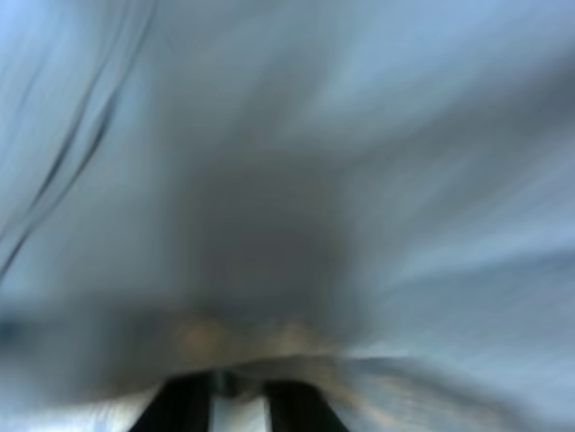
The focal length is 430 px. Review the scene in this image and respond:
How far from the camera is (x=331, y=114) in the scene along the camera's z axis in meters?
0.080

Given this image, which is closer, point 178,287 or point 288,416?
point 288,416

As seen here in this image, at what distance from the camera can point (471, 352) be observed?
3.86 inches

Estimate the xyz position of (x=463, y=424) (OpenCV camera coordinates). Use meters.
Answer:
(0.041, 0.049, 0.105)

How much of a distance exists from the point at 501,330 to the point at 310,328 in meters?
0.041

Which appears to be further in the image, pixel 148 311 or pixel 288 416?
pixel 148 311

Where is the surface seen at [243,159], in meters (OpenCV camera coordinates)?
(-0.009, -0.011, 0.082)

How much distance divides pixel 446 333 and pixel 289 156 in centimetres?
5.2

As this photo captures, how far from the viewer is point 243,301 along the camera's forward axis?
0.092 meters

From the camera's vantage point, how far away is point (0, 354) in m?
0.096

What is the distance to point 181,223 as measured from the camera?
3.36 inches

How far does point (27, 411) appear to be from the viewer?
101mm

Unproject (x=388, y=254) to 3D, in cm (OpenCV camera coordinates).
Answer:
(2.0, 0.8, 9.0)

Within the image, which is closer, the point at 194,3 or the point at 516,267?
the point at 194,3

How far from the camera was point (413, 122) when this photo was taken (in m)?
0.081

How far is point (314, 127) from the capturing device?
81 mm

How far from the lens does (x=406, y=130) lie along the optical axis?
0.269 ft

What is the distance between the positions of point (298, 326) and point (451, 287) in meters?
0.033

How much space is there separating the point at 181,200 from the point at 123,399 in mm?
54

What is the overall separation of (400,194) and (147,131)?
0.167ft

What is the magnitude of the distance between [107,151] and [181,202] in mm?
18
